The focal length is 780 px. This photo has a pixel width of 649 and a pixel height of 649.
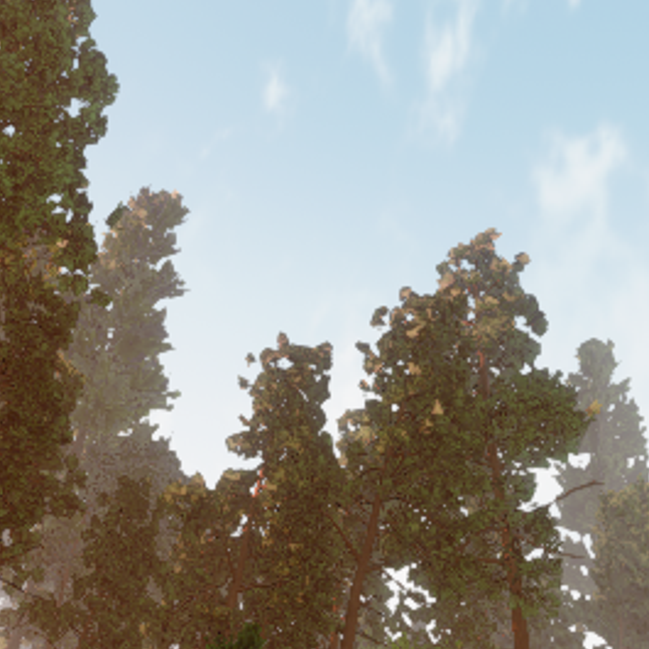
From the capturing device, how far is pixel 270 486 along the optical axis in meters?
53.3

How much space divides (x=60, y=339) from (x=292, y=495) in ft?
62.9

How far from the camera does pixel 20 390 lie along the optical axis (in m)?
41.7

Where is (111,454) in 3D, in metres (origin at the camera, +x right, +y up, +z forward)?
(-21.55, -13.05, 75.84)

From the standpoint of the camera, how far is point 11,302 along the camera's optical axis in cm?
4703

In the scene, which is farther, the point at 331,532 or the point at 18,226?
the point at 331,532

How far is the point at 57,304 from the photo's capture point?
47313mm

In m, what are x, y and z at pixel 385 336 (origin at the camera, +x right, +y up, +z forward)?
(4.49, -1.07, 64.58)

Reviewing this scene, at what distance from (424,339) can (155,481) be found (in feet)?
95.9

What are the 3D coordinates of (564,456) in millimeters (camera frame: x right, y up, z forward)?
(18155, -10415, 64425)

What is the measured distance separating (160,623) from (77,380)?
698 inches

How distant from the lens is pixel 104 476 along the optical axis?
244ft

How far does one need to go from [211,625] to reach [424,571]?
733 inches

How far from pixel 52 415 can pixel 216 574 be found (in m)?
22.0

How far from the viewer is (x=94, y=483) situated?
72.0 m

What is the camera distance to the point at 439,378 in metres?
59.9

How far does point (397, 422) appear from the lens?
6115 cm

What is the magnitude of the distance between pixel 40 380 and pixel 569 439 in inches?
1654

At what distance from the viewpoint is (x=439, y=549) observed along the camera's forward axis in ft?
183

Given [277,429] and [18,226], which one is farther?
[277,429]
